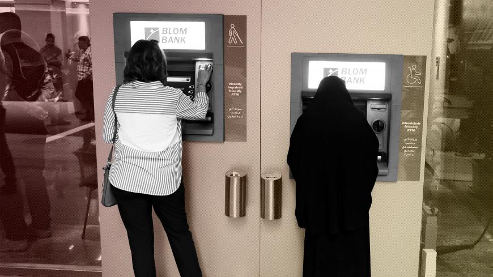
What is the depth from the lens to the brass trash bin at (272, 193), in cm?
270.1
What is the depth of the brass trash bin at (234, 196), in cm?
272.3
